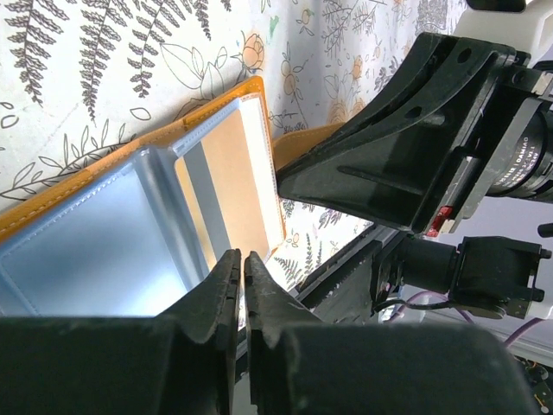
### Would the spot at pixel <216, 184> be more than 28 cm from the camera in this shot?
No.

### What is the distance between the spot at pixel <331, 273> and the spot at pixel <236, 26>, measured point to point? Tell me briefly.
They're about 23.0 cm apart.

### Is the spot at pixel <522, 392> out past 5 cm from the camera?
No.

### Who is nearer to the camera, the spot at pixel <331, 273> or the spot at pixel <367, 126>? Tell me briefly.
It looks like the spot at pixel <367, 126> is nearer.

### What's the depth of the spot at pixel <182, 241> in this frame? Tell me briefly.
The spot at pixel <182, 241> sits about 14.8 cm away.

### how about the spot at pixel <482, 153>, is it farther than 30 cm from the camera
No.

### What depth does the camera see the spot at pixel <236, 26> at? Tell me briefly.
17.3 cm, roughly.

